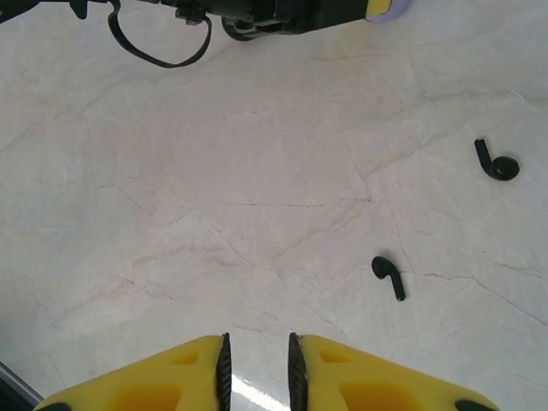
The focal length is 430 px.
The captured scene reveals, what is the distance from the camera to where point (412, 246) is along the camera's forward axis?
0.960 ft

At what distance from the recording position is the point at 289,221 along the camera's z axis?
1.108 ft

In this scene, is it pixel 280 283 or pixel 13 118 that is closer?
pixel 280 283

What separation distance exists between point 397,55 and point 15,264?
0.473 m

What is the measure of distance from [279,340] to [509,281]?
16.1 centimetres

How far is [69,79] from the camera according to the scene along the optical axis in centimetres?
50.4

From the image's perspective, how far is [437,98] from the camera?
0.300 meters

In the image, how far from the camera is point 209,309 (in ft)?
1.178

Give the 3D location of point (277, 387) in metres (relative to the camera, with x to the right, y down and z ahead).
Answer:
(0.002, 0.135, 0.321)

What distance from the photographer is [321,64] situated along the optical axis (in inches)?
13.62

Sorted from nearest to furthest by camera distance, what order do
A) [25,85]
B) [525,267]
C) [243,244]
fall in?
[525,267]
[243,244]
[25,85]

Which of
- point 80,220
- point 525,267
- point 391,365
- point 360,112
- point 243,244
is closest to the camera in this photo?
point 391,365

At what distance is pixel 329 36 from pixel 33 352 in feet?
1.451

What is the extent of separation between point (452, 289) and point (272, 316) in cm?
13.0

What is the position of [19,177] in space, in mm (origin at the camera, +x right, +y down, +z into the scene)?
(-322, -36, 520)

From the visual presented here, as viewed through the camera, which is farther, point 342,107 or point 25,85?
point 25,85

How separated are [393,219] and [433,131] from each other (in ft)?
0.217

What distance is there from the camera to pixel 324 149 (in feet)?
1.095

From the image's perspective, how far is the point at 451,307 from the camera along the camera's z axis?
0.276 metres

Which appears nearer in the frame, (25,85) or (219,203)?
(219,203)

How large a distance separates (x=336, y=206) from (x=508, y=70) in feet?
0.473

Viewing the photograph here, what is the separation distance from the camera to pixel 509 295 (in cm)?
26.3

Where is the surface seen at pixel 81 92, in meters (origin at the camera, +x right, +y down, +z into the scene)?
(-0.227, -0.134, 0.489)
